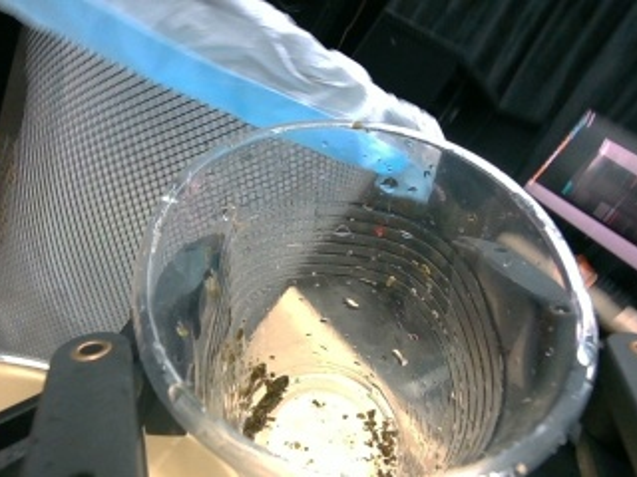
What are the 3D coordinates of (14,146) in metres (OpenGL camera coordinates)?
(-0.150, 0.046, -0.207)

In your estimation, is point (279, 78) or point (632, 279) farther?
point (632, 279)

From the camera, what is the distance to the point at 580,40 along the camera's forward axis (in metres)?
1.701

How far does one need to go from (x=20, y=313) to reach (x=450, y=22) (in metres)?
1.867

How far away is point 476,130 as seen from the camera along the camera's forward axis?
1.912m

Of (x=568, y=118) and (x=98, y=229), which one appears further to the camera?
(x=568, y=118)

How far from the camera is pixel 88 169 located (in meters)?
0.195

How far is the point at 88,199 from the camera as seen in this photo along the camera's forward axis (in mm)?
202

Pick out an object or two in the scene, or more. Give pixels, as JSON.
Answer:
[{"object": "cup", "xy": [359, 328]}]

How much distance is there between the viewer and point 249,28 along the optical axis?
0.148 m

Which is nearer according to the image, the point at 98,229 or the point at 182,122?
the point at 182,122

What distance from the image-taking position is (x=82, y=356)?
0.212ft

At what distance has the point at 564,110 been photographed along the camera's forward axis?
1.743 meters

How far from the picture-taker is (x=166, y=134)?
0.181m

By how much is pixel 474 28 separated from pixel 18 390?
1971 mm

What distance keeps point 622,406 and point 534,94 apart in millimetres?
2016

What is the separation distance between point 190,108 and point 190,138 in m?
0.013

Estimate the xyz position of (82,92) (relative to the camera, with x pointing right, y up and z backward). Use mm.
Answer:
(-102, 63, -183)
